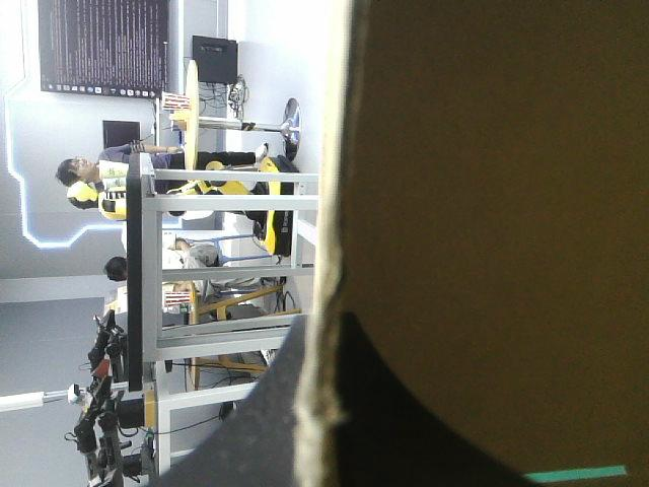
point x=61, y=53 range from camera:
14 feet
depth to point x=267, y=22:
12 feet
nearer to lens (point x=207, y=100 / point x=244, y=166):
point x=244, y=166
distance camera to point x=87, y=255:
16 feet
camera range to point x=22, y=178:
15 feet
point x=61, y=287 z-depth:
16 feet
